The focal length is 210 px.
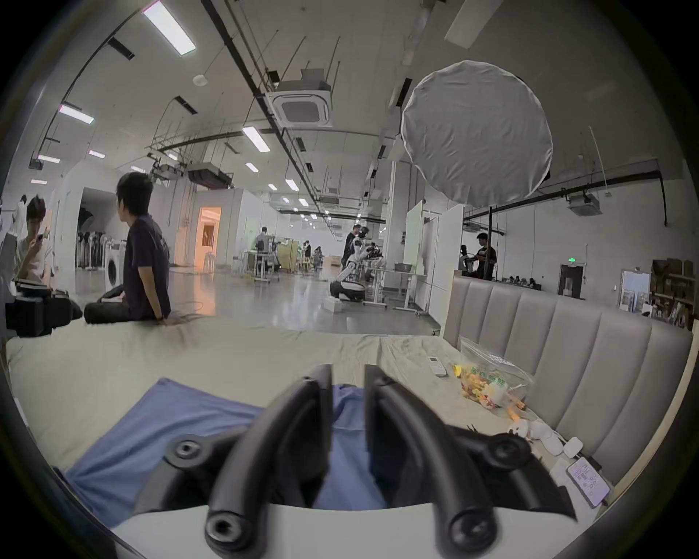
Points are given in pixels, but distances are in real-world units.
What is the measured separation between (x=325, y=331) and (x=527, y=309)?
2130 mm

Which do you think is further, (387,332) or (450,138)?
(387,332)

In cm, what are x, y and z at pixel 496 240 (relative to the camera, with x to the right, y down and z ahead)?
(579.3, -155.7, 677.8)

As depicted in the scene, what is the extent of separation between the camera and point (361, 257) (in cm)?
413.5

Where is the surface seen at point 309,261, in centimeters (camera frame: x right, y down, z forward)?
(-134.1, -61.6, 675.2)

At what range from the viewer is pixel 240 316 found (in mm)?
2539

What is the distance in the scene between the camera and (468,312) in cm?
83.1

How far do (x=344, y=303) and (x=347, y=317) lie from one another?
0.862 m

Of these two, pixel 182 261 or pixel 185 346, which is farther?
pixel 182 261

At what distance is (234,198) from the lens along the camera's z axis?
603.4cm

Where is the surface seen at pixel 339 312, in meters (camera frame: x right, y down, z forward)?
(-0.161, 0.522, 3.226)

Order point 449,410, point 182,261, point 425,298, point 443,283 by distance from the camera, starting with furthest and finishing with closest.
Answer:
point 182,261, point 425,298, point 443,283, point 449,410

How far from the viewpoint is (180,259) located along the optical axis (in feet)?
18.382

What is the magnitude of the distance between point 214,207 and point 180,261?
2.258m

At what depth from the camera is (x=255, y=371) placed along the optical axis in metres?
0.574

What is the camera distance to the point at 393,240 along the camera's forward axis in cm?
568.8

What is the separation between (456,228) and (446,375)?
7.805ft

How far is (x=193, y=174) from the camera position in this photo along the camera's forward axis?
478.8 cm

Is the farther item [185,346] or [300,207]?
[300,207]

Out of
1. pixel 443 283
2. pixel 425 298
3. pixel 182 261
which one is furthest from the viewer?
pixel 182 261

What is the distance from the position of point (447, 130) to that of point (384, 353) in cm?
114.5

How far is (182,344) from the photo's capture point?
0.608m

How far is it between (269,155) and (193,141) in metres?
2.708
